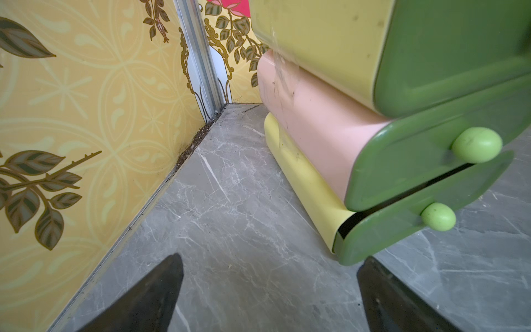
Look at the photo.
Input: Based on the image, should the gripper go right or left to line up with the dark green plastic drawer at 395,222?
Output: right
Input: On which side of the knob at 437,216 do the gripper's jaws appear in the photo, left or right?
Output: left
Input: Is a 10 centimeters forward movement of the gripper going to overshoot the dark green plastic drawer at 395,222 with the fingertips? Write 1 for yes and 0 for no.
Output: 1
